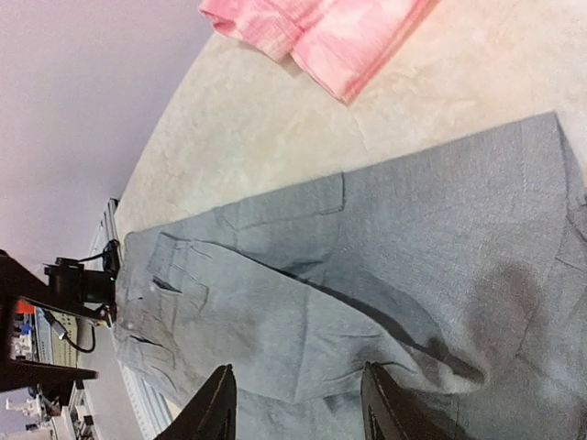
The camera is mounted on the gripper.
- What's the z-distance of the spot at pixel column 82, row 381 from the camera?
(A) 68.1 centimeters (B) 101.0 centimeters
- A
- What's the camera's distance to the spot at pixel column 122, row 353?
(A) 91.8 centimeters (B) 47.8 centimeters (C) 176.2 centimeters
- B
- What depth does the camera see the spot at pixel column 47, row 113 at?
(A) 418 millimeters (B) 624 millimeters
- A
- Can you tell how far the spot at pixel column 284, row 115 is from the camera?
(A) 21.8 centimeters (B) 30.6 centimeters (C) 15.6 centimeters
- B
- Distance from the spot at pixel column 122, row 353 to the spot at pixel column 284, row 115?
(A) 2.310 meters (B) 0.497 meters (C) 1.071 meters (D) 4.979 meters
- B
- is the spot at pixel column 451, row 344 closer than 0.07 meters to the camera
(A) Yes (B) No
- B
